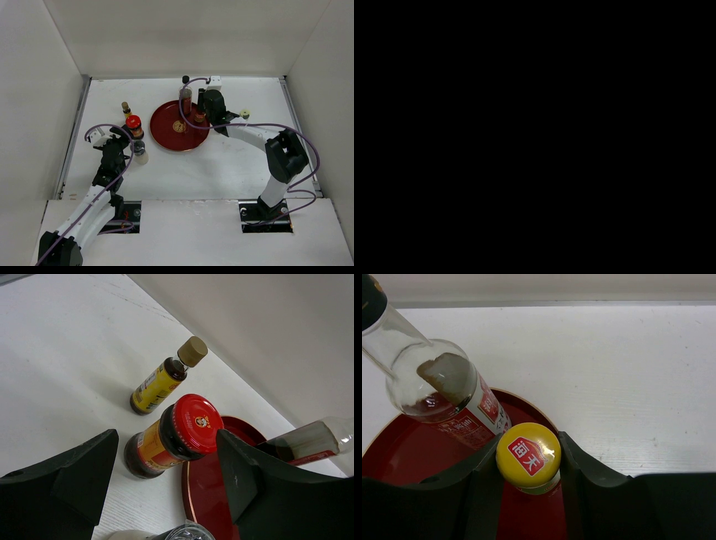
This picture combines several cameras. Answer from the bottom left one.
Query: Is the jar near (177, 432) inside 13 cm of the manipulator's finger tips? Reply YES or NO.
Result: YES
